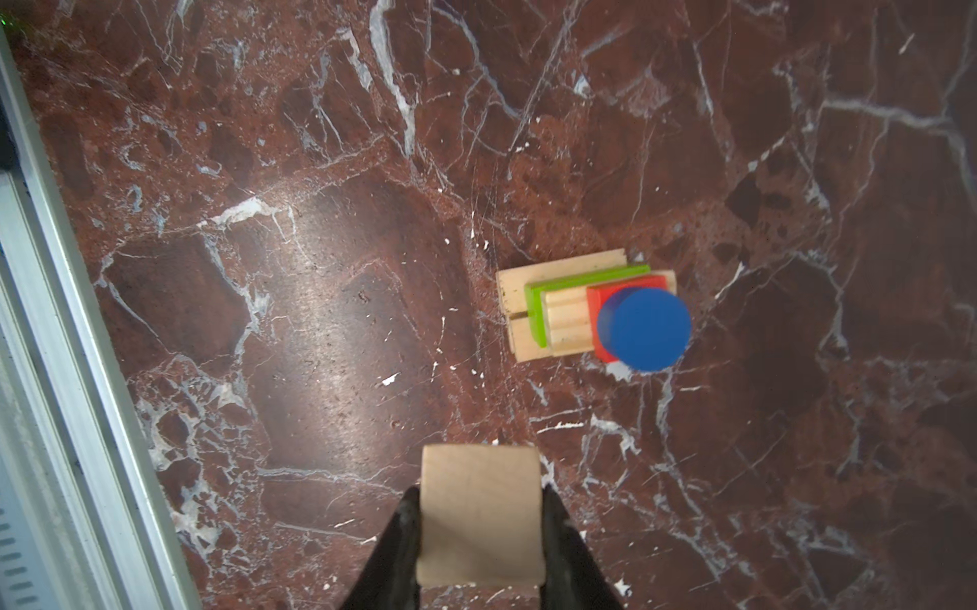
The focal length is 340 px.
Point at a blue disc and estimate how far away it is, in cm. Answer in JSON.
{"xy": [642, 318], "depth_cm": 12.8}
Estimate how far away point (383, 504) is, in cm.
24.9
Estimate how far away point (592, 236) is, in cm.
22.8
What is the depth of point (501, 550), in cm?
8.1
